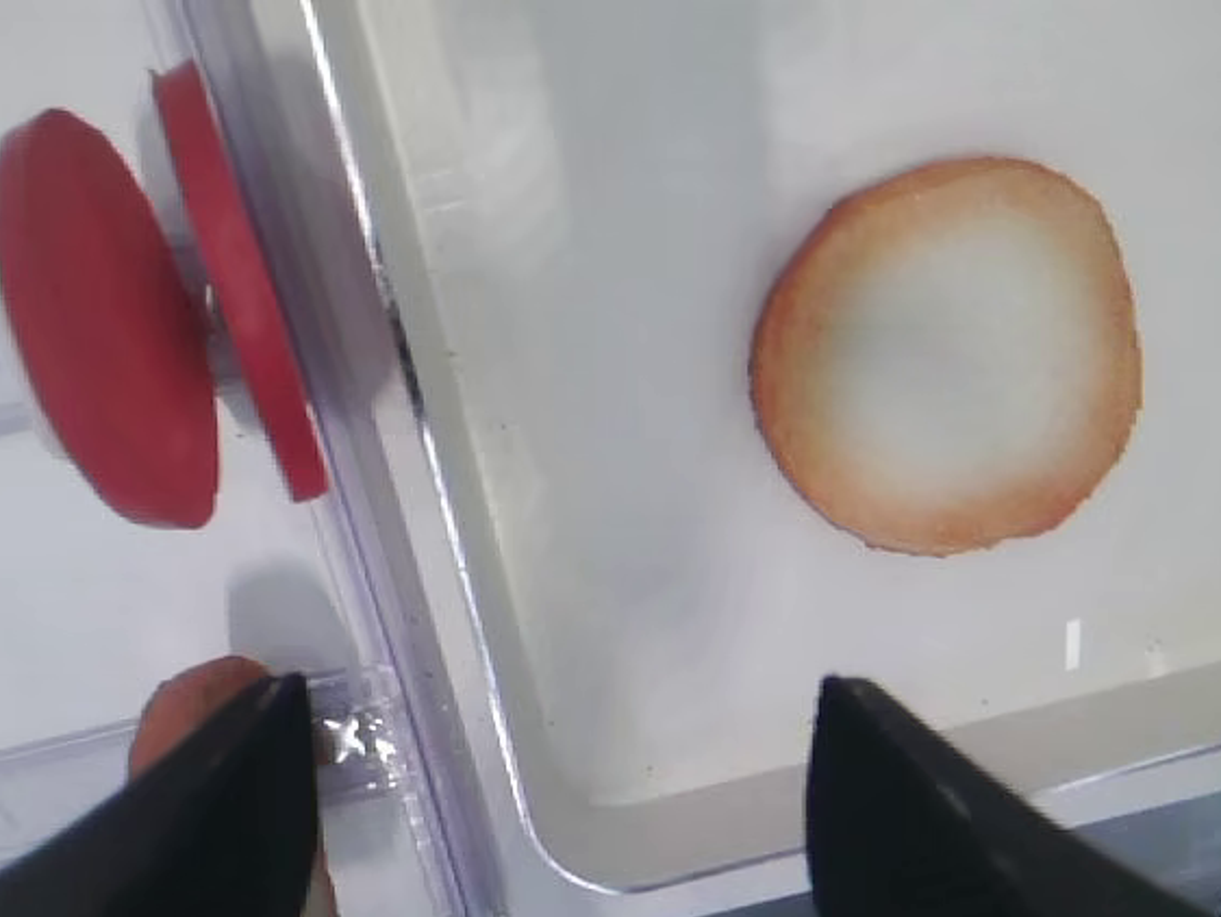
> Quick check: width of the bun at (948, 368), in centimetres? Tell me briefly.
From the image, the width of the bun at (948, 368) is estimated at 9.1 centimetres.
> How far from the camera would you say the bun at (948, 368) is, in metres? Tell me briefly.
From the viewpoint of this photo, the bun at (948, 368) is 0.258 metres away.
